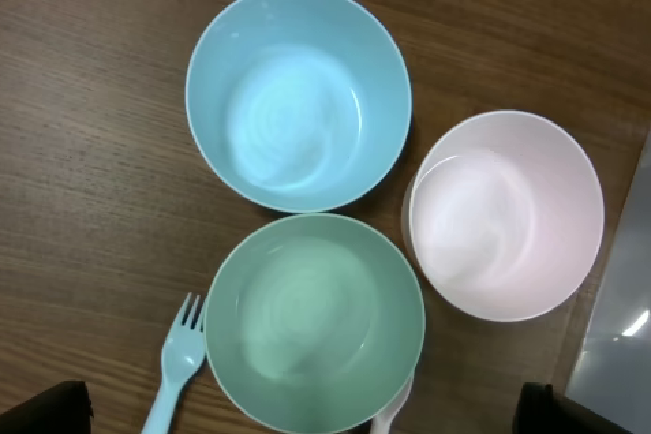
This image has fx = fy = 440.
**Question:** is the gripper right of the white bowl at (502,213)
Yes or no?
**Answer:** No.

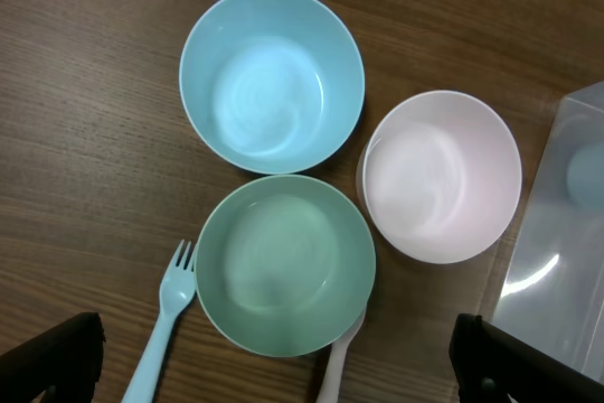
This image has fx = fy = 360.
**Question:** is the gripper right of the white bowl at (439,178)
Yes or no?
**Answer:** No.

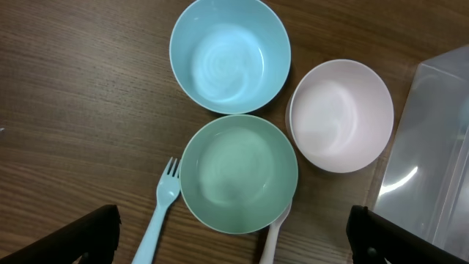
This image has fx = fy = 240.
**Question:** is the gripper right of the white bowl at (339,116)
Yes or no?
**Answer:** No.

